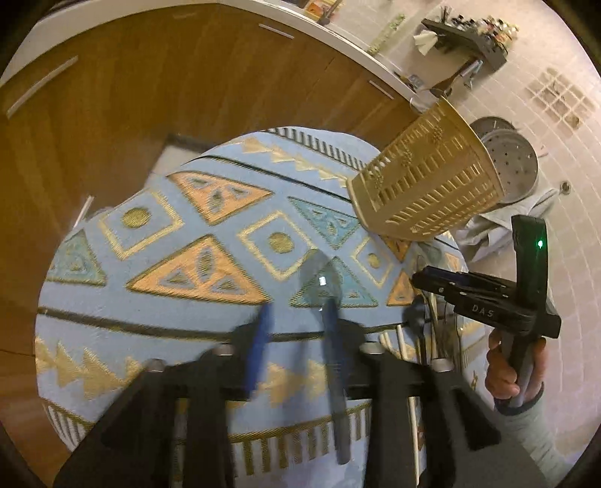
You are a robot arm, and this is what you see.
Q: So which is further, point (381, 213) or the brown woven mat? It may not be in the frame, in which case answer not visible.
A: not visible
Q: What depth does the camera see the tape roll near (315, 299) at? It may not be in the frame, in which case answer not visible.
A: not visible
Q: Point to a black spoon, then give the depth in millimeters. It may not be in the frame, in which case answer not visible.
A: (413, 319), 199 millimeters
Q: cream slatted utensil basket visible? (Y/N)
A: Y.
